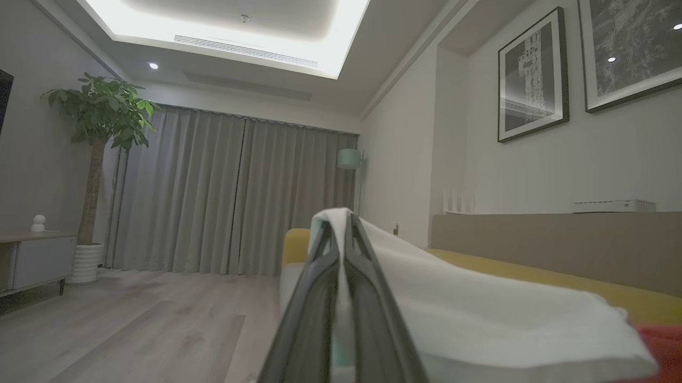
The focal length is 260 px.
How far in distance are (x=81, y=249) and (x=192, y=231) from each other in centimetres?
107.3

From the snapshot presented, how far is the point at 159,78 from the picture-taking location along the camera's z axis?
303.9 cm

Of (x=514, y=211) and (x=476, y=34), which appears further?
(x=476, y=34)

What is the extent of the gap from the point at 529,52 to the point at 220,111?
3.178 meters

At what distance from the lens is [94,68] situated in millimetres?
2405

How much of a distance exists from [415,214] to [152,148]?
3117 millimetres

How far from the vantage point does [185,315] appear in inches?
72.59

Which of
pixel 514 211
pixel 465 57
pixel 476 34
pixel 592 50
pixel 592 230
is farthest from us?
pixel 465 57

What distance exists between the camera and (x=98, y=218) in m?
2.709

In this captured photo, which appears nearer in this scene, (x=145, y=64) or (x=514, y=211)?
(x=514, y=211)

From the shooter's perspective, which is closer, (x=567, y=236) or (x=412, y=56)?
(x=567, y=236)

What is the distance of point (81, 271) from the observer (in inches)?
86.71

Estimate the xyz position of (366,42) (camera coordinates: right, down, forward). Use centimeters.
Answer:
(23.9, -142.3, 228.2)

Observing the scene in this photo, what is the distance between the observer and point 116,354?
1.273 meters

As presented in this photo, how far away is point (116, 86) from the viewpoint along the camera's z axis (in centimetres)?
232.8

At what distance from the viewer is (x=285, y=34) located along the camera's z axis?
7.998 feet

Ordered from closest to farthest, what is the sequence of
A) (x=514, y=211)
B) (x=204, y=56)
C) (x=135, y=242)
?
(x=514, y=211) → (x=204, y=56) → (x=135, y=242)

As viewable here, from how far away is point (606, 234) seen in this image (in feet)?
2.596

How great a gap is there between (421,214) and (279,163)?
2.182 meters

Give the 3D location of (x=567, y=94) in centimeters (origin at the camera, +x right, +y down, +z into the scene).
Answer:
(108.9, -51.5, 119.3)

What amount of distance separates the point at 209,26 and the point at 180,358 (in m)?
2.728

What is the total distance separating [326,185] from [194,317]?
2.236 meters

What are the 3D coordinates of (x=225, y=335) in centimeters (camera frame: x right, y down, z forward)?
(-71.4, 83.7, 160.7)
